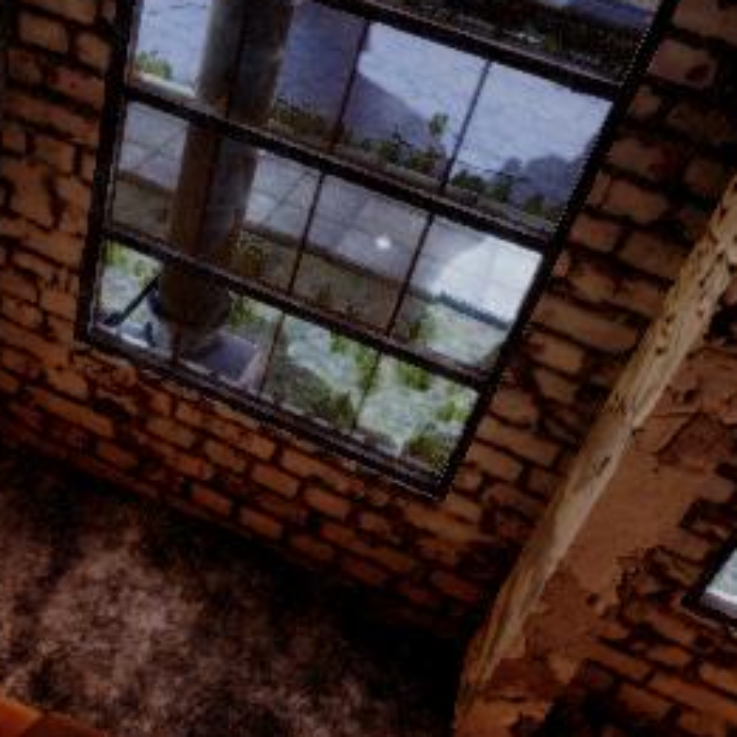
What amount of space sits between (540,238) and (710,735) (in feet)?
12.9

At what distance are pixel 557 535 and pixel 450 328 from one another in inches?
227

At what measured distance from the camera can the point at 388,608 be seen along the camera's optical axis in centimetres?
722

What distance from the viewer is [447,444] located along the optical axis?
31.7 ft

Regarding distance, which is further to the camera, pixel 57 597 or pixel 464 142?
pixel 464 142

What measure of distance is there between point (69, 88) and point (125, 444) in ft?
9.42

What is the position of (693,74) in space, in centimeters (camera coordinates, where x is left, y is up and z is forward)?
(-157, 145, 444)

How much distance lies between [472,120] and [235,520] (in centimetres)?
1141

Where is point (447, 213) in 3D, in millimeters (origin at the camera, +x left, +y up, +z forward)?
(-444, 920, 5224)

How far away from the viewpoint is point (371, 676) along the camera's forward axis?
6744 mm

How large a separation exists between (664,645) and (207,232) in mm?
4310

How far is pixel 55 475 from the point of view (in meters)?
7.19

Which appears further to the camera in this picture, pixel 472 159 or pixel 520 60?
pixel 472 159

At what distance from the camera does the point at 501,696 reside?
20.2 ft

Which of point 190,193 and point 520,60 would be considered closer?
point 520,60

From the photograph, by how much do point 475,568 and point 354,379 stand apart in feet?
11.9

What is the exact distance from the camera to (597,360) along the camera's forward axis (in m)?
5.50

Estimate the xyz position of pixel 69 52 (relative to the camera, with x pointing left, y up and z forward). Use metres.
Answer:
(1.85, 1.95, 5.20)

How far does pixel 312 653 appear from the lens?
6.71m

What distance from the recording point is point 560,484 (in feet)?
20.0

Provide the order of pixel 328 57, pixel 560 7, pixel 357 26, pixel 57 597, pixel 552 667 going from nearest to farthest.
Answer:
pixel 552 667, pixel 57 597, pixel 328 57, pixel 357 26, pixel 560 7

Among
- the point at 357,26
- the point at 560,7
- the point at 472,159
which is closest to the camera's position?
the point at 472,159

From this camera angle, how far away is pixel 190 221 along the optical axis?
688cm
